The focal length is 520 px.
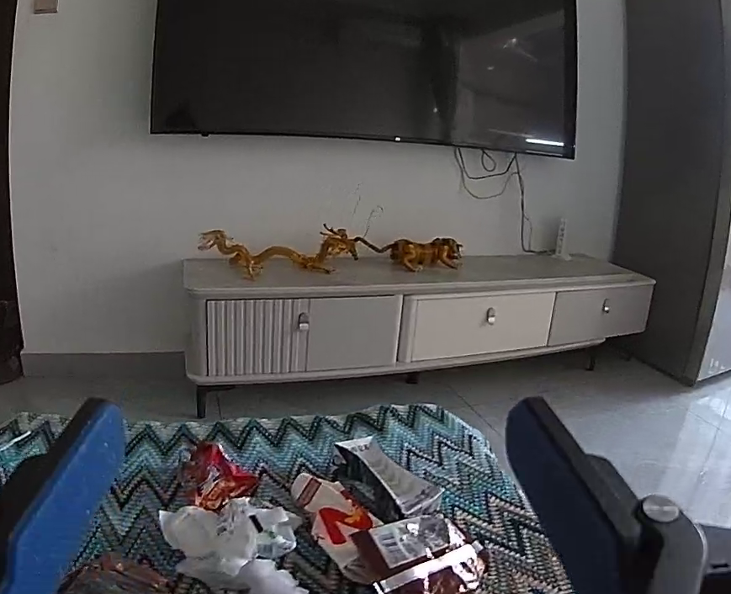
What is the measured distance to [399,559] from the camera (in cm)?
37.5

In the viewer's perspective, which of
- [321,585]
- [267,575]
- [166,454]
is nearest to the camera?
[267,575]

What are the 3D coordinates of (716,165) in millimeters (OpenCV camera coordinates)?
(1370, -469, 1611)

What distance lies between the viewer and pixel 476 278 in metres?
1.682

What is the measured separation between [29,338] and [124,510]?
1400 millimetres

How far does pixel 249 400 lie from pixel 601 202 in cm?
169.4

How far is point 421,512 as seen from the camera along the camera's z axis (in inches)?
17.29

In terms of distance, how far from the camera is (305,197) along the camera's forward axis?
163.2 centimetres

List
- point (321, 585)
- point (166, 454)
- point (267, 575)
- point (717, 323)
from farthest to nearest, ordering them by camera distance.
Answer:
point (717, 323) → point (166, 454) → point (321, 585) → point (267, 575)

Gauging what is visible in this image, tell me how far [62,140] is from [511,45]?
5.196 feet

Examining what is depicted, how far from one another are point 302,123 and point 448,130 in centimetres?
51.7

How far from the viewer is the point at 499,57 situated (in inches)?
66.11

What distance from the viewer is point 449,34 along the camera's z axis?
1.592 meters

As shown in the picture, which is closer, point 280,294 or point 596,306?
point 280,294

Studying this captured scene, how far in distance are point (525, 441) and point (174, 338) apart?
167.2 cm

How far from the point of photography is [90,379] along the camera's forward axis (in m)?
1.566

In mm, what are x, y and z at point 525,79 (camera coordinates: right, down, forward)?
(612, -793, 1739)

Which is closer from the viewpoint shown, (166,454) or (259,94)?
(166,454)

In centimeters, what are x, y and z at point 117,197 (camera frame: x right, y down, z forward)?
(-76.4, -30.2, 144.2)

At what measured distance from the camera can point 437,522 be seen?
0.416 metres

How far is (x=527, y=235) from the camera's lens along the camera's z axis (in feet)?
6.600

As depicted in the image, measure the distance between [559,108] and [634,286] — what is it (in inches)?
30.47
